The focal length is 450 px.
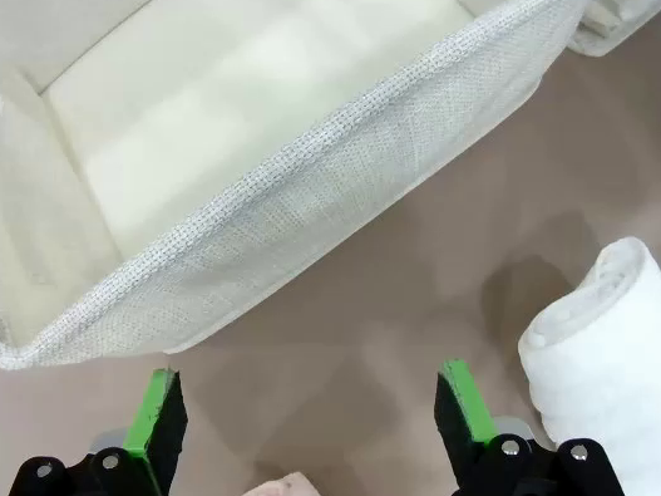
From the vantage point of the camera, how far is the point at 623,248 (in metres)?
0.187

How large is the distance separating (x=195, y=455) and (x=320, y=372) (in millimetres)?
88

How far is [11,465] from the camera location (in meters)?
0.237

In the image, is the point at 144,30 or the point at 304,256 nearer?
the point at 304,256

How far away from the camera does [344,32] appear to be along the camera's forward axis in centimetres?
25.2

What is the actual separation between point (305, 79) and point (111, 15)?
14.3 centimetres

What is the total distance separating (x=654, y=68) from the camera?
9.52 inches

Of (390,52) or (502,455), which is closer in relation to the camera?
(502,455)

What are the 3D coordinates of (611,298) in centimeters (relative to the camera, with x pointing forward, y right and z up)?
(16.3, 11.6, -2.0)

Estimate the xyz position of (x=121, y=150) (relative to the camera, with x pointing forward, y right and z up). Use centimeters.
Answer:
(25.2, -12.7, 6.0)

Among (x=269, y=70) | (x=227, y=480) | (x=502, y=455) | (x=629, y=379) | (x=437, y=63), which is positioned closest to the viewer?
(x=502, y=455)

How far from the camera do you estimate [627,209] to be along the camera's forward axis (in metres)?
0.233

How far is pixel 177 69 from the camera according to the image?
0.257 metres

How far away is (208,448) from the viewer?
23.3 centimetres

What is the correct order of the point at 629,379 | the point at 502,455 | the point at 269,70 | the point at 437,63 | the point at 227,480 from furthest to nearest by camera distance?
1. the point at 269,70
2. the point at 227,480
3. the point at 629,379
4. the point at 437,63
5. the point at 502,455

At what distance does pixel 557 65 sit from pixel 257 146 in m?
0.192

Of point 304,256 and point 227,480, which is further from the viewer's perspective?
point 227,480

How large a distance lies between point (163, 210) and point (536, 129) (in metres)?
0.220

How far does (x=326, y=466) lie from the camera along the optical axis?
0.748 ft

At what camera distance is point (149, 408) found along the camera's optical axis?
10.7 cm

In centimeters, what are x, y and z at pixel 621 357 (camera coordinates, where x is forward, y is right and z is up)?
(15.9, 12.2, -4.5)

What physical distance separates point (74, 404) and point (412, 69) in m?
0.264

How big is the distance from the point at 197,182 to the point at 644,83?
296 millimetres
